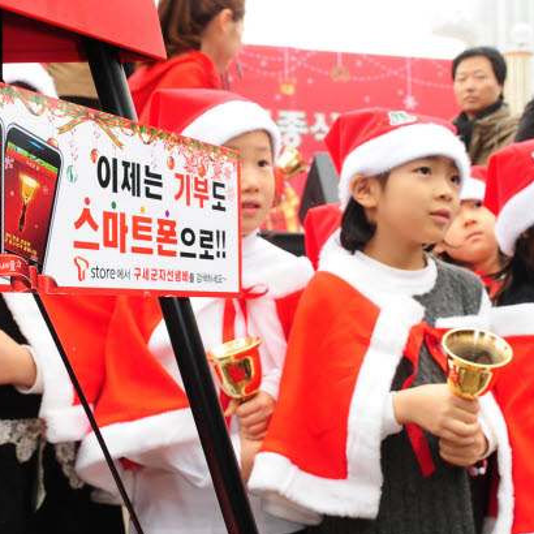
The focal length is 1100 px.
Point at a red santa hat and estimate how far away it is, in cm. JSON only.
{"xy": [388, 143], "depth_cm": 153.4}
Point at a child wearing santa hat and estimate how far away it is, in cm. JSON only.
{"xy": [196, 505], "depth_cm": 155.3}
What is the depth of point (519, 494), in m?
1.511
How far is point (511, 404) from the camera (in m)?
1.581
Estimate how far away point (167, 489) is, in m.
1.569
